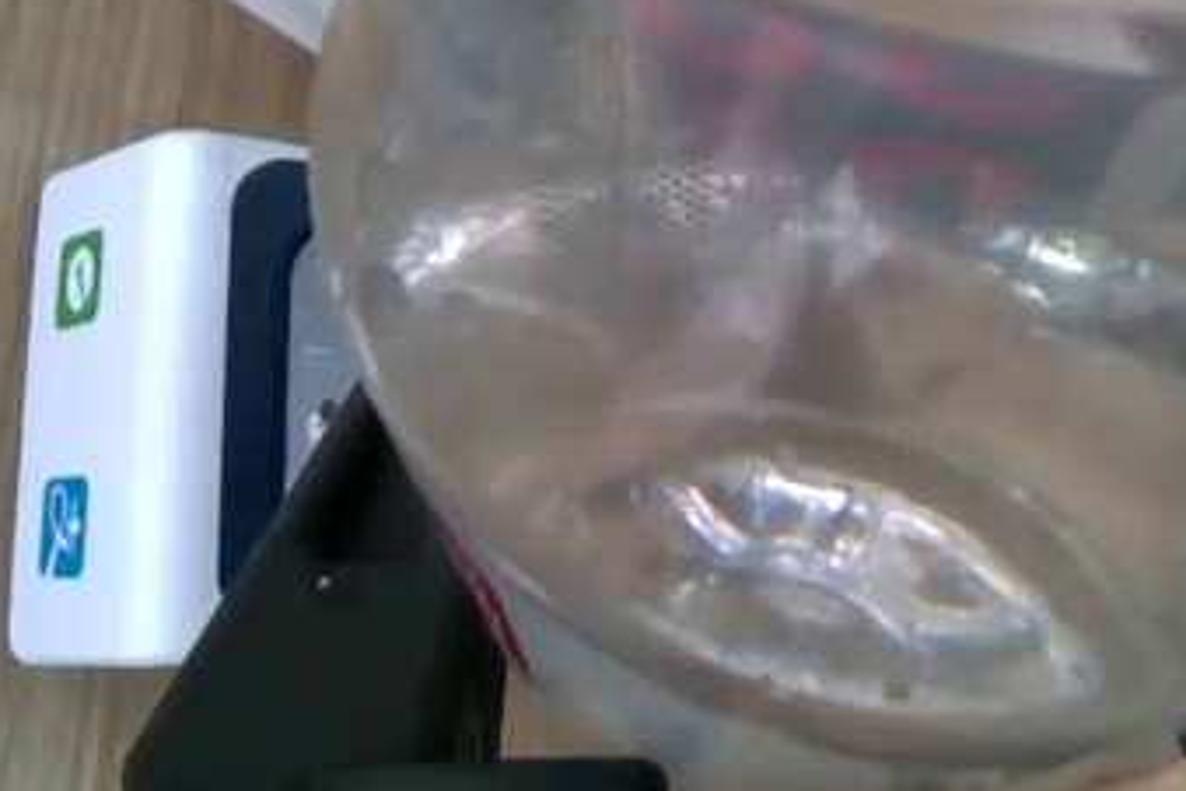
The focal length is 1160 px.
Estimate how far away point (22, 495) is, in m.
0.216
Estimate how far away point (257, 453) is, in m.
0.201
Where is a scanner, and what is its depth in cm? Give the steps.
Location: (176, 397)
Opposite edges: (169, 665), (205, 130)
Size in the image = √((205 - 169)² + (665 - 130)²) = 536 px
Real size ≈ 9.2 cm
Depth = focal length · real size / size in the image = 1160 · 9.2 / 536 = 19.9 cm
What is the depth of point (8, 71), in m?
0.235
